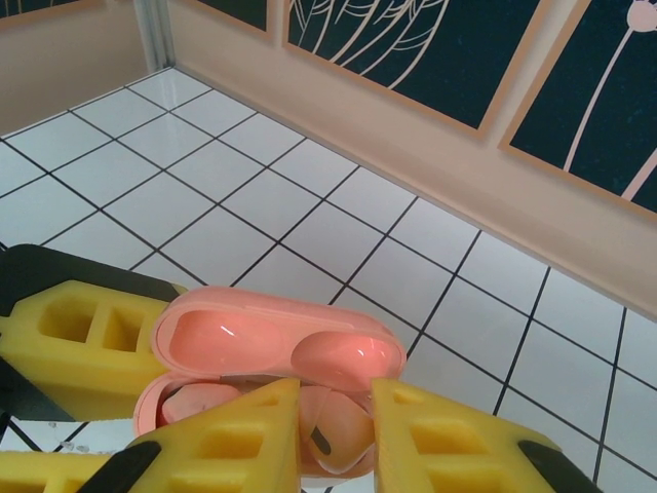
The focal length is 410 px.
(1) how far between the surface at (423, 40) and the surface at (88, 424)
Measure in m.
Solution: 0.536 m
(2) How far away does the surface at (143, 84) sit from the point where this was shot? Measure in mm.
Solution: 678 mm
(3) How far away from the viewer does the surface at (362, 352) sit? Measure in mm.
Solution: 102 mm
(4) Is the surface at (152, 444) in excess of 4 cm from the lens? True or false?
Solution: true
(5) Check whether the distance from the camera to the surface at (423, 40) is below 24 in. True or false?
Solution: true
